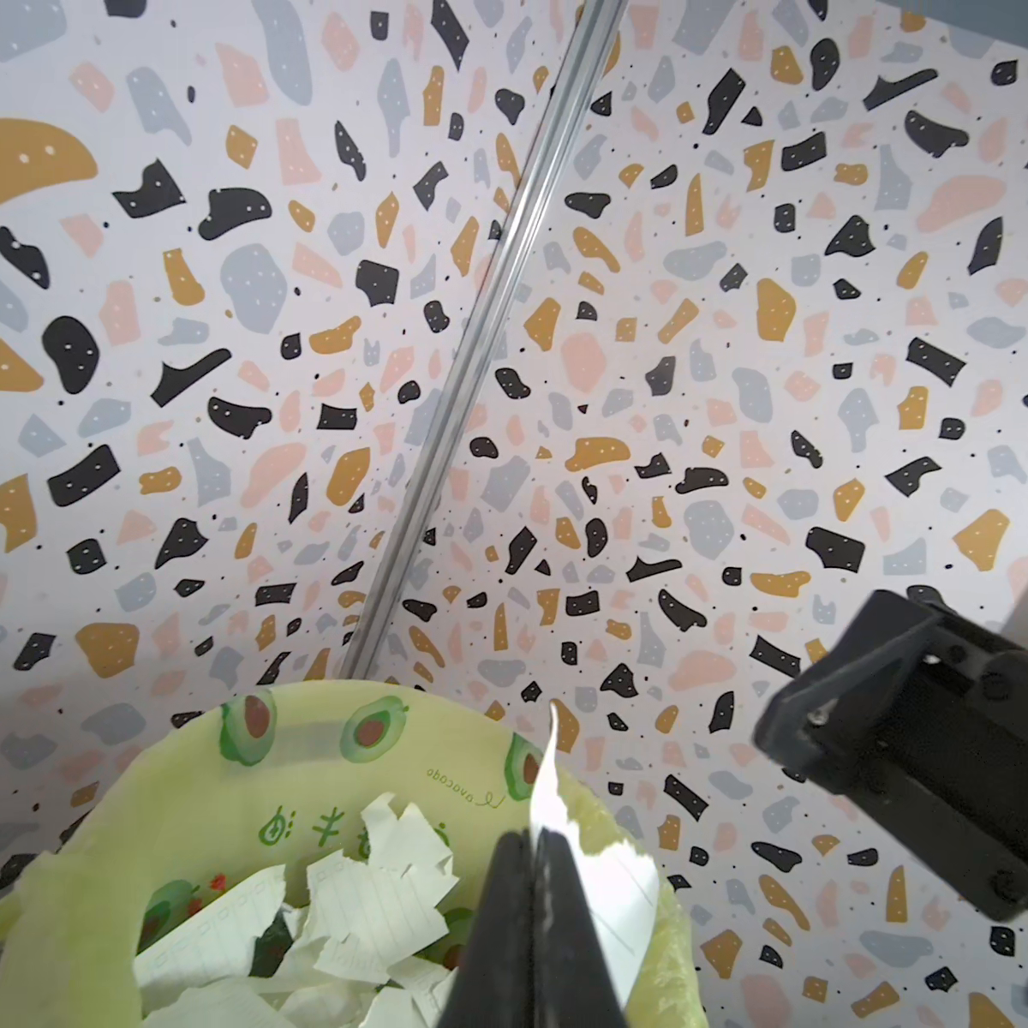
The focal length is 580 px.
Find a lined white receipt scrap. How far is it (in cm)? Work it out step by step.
Position in the image: (202, 954)
Opposite edges: (197, 914), (241, 977)
Span in pixels = √((241 - 197)² + (977 - 914)²) = 77 px
Physical span ≈ 4.1 cm
Distance from the camera = focal length × physical span / span in pixels = 580 × 4.1 / 77 = 30.9 cm
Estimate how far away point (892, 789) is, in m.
0.182
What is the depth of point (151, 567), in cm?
46.5
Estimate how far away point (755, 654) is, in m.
0.615
